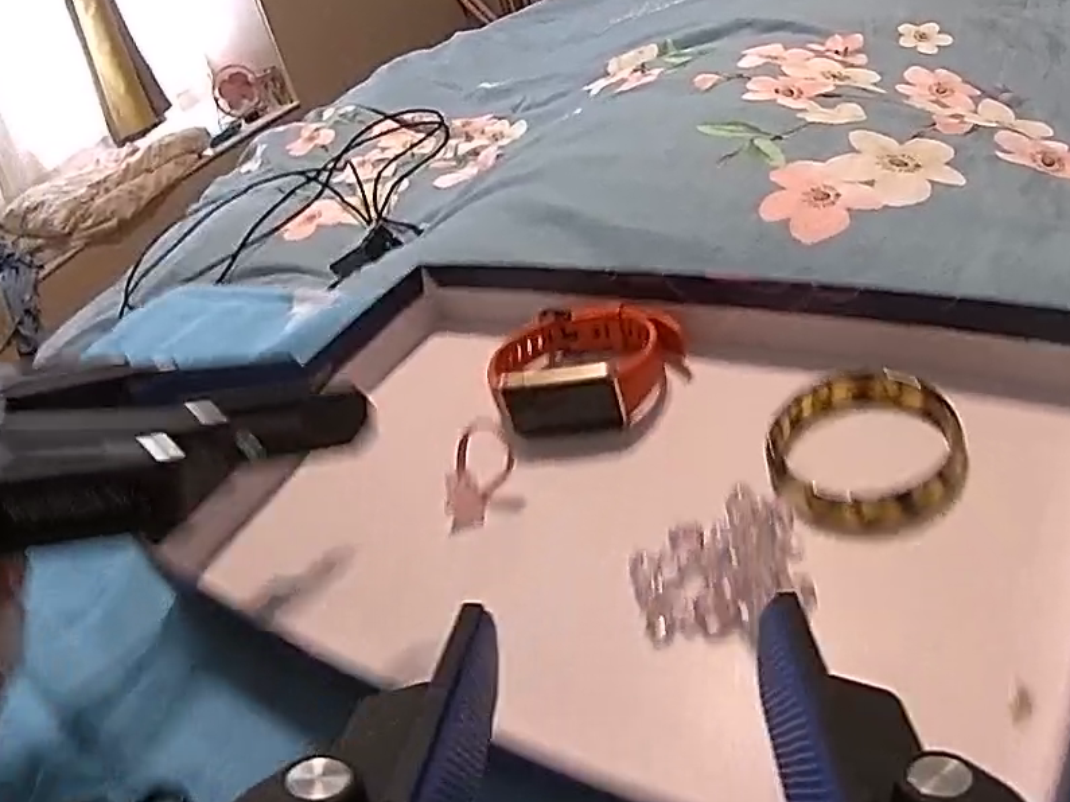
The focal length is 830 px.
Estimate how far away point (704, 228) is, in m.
0.515
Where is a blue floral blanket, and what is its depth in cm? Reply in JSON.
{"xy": [1034, 82], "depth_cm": 68.9}
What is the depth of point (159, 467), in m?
0.150
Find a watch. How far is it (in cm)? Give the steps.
Location: (569, 373)
Opposite edges: (488, 378), (666, 363)
Apparent span = √((666 − 488)² + (378 − 363)²) = 179 px
True span ≈ 6.4 cm
Depth = focal length × true span / apparent span = 830 × 6.4 / 179 = 29.7 cm
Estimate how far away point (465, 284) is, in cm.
36.8
